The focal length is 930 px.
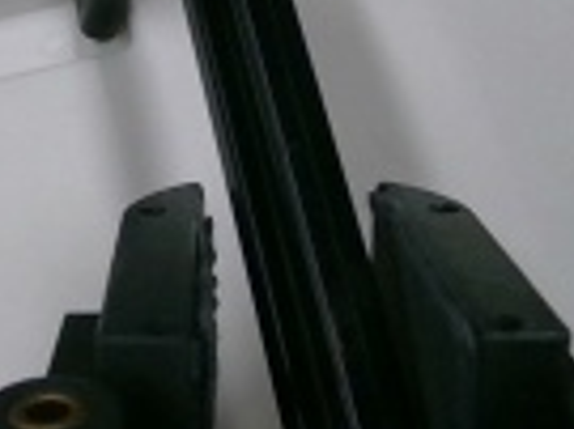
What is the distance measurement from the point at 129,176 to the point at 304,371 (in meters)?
0.101

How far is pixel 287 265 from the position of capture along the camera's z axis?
0.090 meters

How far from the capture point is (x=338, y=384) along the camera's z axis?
84mm

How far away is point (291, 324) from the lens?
8.9 cm

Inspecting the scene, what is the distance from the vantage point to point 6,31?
19.3 cm

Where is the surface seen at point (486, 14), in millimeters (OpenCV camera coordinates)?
(39, -40, 188)

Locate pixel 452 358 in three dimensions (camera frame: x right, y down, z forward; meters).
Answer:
(0.013, 0.012, 0.078)

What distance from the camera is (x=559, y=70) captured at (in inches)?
7.22

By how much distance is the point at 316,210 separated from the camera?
89mm

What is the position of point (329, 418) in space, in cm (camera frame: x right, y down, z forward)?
(0.4, 1.8, 8.4)

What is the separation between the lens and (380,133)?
0.591 feet

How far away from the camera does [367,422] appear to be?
0.269ft

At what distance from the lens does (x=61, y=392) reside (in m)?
0.070
